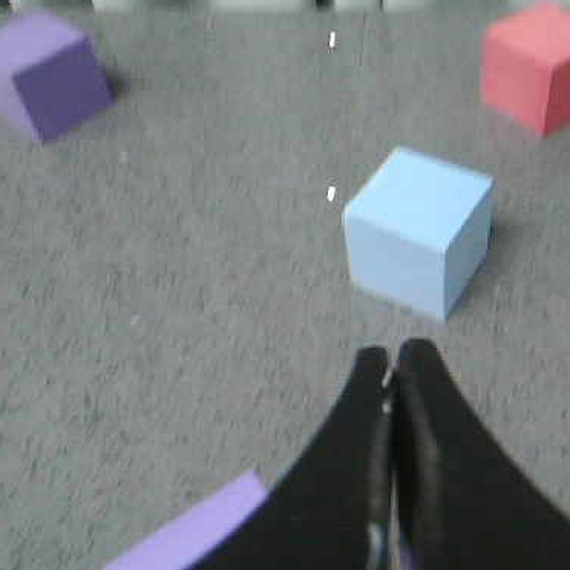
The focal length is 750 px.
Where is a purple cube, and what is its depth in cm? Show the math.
Pixel: (37, 66)
Edges: (12, 18), (69, 127)
Size in the image = sqrt((69 - 12)^2 + (127 - 18)^2) = 123 px
Physical size ≈ 8.5 cm
Distance = focal length * physical size / size in the image = 750 * 8.5 / 123 = 51.8 cm
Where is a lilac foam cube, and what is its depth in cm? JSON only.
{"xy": [173, 549], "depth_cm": 27.4}
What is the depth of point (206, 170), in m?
0.51
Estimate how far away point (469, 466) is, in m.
0.08
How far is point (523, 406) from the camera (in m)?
0.38
